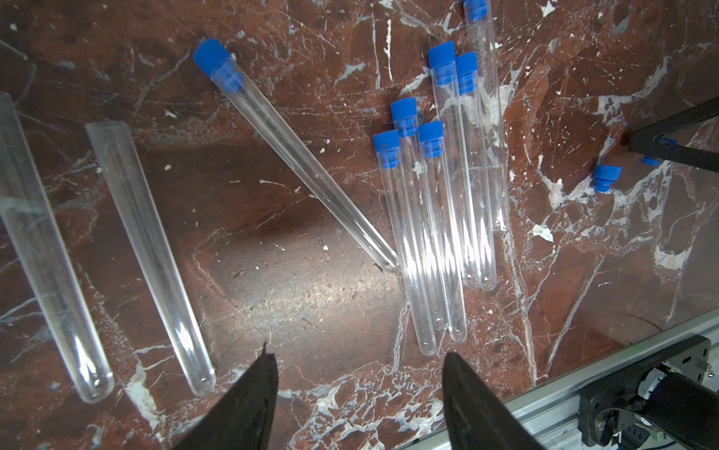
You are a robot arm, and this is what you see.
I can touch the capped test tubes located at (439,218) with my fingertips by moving 5.9 centimeters right, 0.8 centimeters up and 10.4 centimeters forward.
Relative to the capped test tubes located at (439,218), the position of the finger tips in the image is lower.
